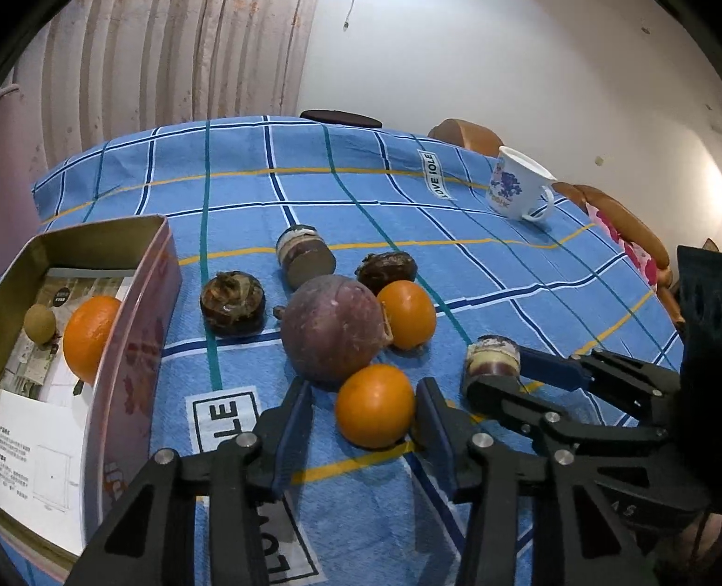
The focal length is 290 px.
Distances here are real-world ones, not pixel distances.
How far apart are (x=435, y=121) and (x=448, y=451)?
2681 mm

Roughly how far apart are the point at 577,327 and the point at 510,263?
0.10m

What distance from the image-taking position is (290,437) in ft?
0.26

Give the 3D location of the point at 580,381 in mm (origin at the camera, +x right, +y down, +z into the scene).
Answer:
(131, 50, 127)

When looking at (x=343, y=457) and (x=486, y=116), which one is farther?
(x=486, y=116)

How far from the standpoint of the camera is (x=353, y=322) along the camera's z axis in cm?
11.9

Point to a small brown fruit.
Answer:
(40, 320)

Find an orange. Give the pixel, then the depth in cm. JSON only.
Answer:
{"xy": [375, 404], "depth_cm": 10.6}

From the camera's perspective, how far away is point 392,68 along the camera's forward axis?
187.4 cm

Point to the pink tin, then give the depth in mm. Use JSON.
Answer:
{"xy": [125, 362], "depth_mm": 88}

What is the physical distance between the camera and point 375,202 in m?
0.31

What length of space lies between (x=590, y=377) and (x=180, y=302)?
0.26 metres

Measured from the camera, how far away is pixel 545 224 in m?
0.40

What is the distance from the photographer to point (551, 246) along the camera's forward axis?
36.0cm

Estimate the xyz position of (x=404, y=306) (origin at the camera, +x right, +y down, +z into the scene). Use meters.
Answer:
(0.024, 0.007, 0.154)

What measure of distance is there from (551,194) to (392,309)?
37.4 centimetres

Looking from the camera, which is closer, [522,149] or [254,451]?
[254,451]

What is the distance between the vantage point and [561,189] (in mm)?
1964

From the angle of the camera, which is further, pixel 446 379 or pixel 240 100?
pixel 240 100

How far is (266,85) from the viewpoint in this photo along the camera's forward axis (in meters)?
1.55

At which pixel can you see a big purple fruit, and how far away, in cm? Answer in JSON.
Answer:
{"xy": [333, 326], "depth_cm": 11.6}
